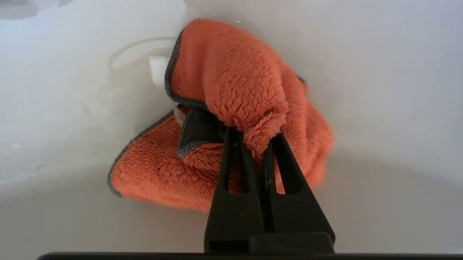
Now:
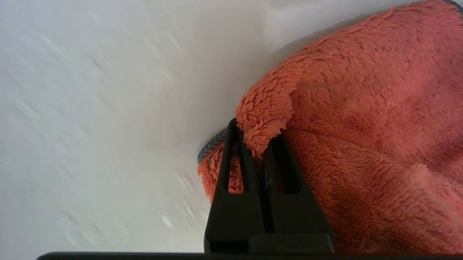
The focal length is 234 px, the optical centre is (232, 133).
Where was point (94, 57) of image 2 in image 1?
out of view
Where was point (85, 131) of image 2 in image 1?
out of view
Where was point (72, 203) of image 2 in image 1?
out of view
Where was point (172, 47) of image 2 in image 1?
out of view
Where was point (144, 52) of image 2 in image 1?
out of view
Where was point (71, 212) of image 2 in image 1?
out of view
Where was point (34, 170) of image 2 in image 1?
out of view
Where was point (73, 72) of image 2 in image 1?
out of view
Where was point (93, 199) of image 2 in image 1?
out of view
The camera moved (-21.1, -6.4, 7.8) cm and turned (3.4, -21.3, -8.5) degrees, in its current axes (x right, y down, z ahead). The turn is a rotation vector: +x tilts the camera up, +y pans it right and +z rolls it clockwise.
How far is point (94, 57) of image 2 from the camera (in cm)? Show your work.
Same point in image 1: out of view, so can't triangulate
Estimated depth ≈ 13.6 cm
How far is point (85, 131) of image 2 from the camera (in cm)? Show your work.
Same point in image 1: out of view, so can't triangulate
Estimated depth ≈ 14.8 cm
